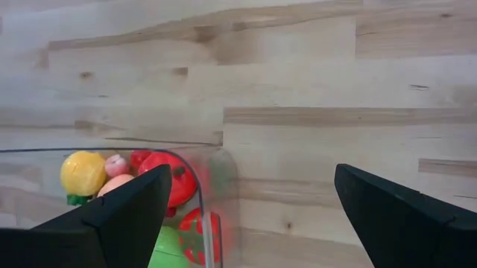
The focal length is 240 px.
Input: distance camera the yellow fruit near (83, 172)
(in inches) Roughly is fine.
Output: ~11 in.
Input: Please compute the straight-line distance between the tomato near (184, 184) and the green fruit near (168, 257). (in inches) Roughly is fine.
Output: ~3 in.
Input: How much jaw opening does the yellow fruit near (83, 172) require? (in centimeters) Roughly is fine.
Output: ~5 cm.
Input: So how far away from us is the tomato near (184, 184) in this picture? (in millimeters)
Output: ~235 mm.
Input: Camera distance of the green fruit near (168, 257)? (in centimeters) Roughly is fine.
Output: ~25 cm.
